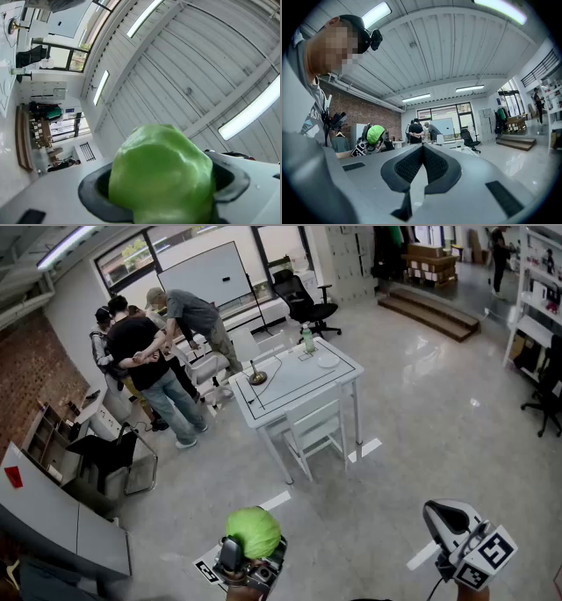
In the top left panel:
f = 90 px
Q: Estimate depth: the vegetable located at [161, 189]. I need it in metres.
A: The camera is 0.05 m from the vegetable located at [161, 189].
Q: Now determine: the spot at pixel [122, 65] or the spot at pixel [162, 115], which is farther from the camera?
A: The spot at pixel [122, 65] is further.
Q: i need the depth for the spot at pixel [144, 60]
I need it in metres.
A: Somewhere near 1.89 m.
Q: i need the depth for the spot at pixel [202, 89]
I need it in metres.
A: Looks like 1.21 m.
Q: Please report the distance between the lens and the spot at pixel [200, 26]. I need it in metres.
A: 1.02 m from the camera.
Q: In this picture, how far from the camera is the spot at pixel [94, 76]? I need it in metres.
A: 3.57 m from the camera.
